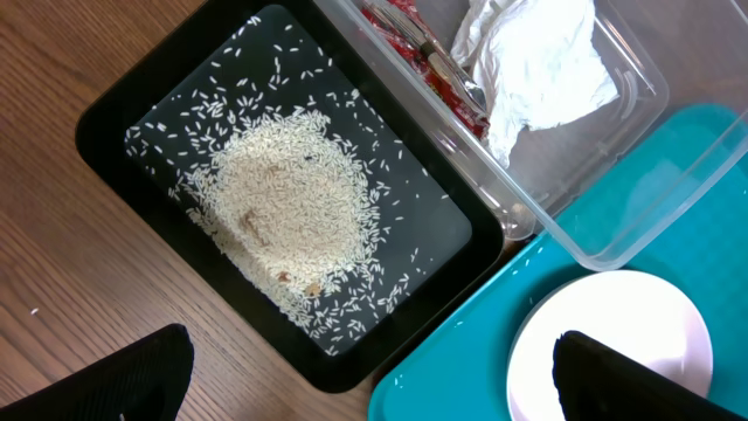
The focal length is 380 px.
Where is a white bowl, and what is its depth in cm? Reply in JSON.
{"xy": [622, 305], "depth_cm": 33.5}
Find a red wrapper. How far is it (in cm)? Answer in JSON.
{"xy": [476, 123], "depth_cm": 27.3}
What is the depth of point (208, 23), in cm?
26.4
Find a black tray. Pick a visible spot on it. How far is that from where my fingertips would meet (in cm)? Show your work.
Where the fingertips would meet: at (371, 346), depth ≈ 9.5 cm
Black tray: at (333, 373), depth ≈ 31.1 cm
Forward = object depth - fingertip depth = 31.1 - 9.5 = 21.6 cm
Right of the fingertips ≈ -3.3 cm
Down from the fingertips ≈ 9.9 cm
Straight-line distance = sqrt(forward^2 + right^2 + down^2) = sqrt(21.6^2 + (-3.3)^2 + 9.9^2) = 24.0 cm
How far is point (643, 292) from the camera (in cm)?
33.6
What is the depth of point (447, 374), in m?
0.33
